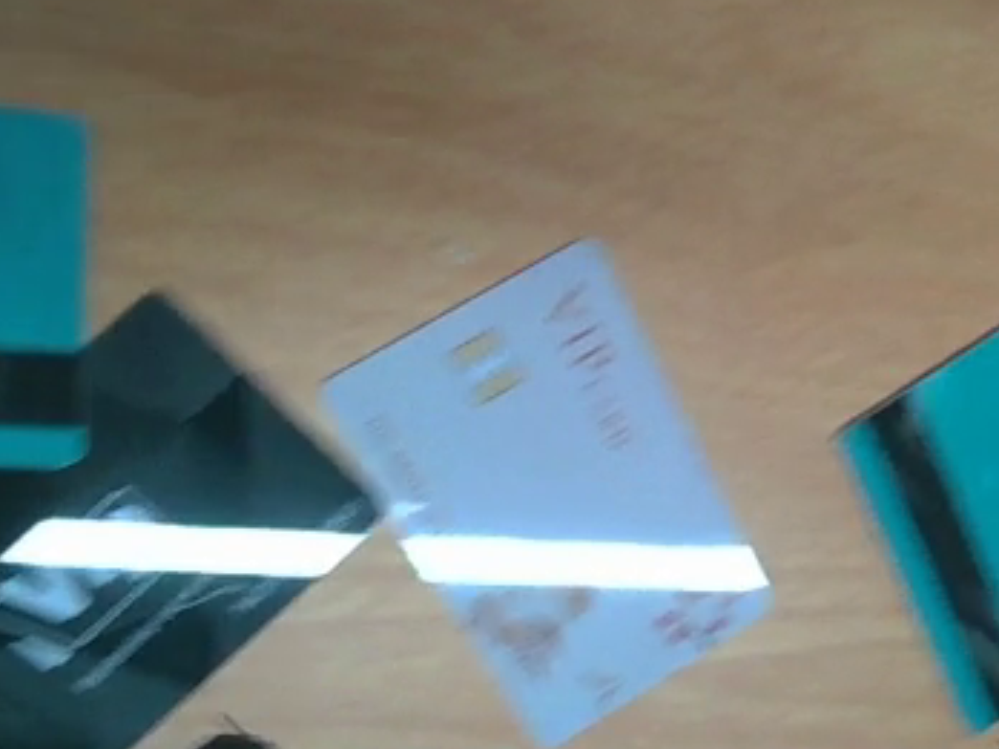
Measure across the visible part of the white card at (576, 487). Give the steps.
True span ~ 5.6 cm
Opposite edges: (420, 574), (689, 425)
Apparent span = sqrt((689 - 420)**2 + (574 - 425)**2) = 308 px
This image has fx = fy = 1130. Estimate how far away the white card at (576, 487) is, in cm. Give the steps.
Distance = focal length * true span / apparent span = 1130 * 5.6 / 308 = 20.5 cm
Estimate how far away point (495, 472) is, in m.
0.20
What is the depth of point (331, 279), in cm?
18.3
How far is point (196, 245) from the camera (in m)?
0.17
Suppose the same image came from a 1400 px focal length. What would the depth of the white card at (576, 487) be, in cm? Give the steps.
Distance = focal length * true span / apparent span = 1400 * 5.6 / 308 = 25.5 cm
